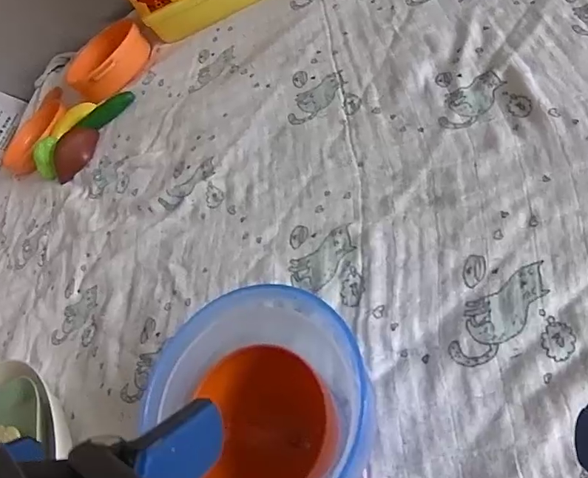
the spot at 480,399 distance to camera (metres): 0.200
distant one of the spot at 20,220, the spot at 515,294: spot at 20,220
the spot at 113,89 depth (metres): 0.508
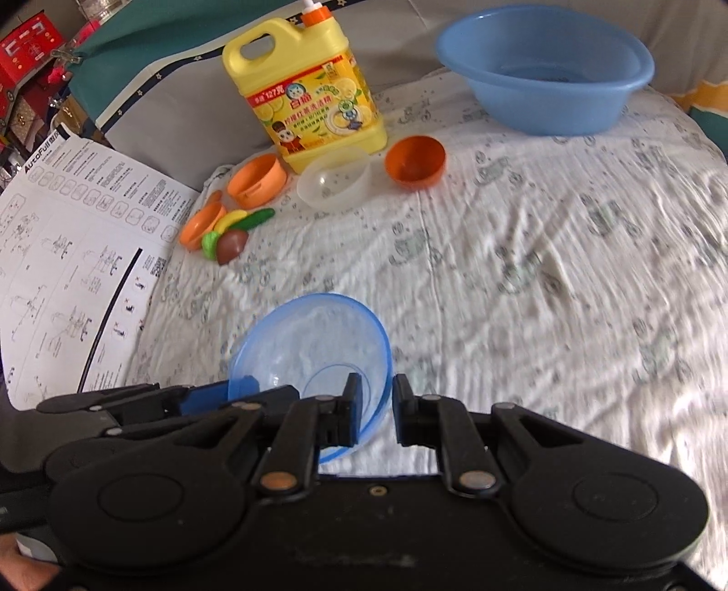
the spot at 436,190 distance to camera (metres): 0.342
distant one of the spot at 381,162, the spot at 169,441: spot at 381,162
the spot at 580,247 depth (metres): 0.245
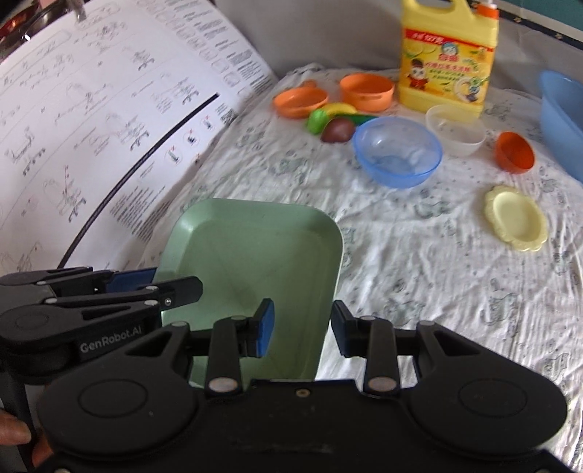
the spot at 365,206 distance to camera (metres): 0.292
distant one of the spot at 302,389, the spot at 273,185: spot at 273,185
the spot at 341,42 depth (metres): 0.470
